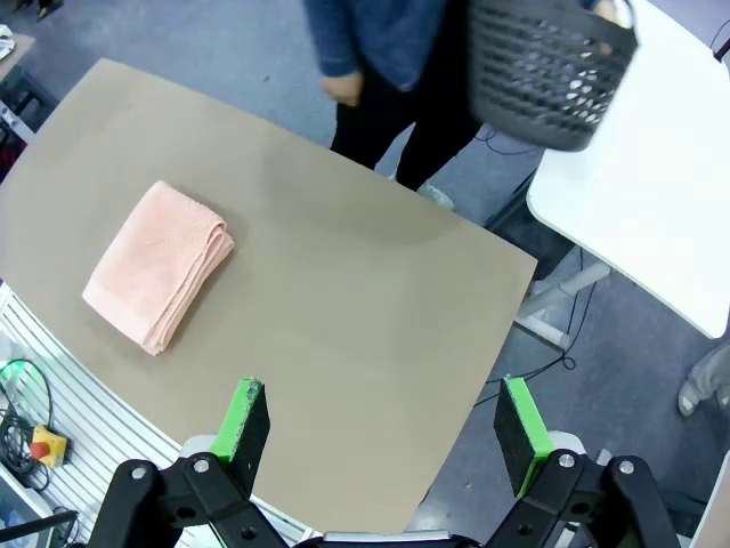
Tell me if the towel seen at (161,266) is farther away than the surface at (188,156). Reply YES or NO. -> NO
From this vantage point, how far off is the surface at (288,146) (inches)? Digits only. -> 30.2
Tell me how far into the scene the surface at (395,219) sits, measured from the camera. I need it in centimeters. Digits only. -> 73.4
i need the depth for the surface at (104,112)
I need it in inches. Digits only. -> 31.2
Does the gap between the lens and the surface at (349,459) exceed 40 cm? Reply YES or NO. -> YES
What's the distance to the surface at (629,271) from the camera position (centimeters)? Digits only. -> 72.7
